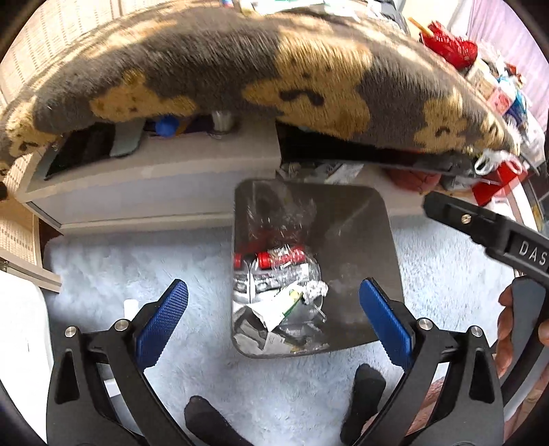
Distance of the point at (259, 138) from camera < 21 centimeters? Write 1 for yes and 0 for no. 0
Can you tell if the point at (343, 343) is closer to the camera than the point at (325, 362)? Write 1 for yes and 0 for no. 1
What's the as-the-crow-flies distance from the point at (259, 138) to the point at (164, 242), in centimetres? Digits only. 31.1
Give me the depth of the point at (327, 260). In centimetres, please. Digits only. 39.6
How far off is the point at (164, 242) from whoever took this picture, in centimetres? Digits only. 42.2
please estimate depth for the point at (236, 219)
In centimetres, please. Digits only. 22.0
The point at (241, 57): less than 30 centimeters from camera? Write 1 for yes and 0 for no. 1
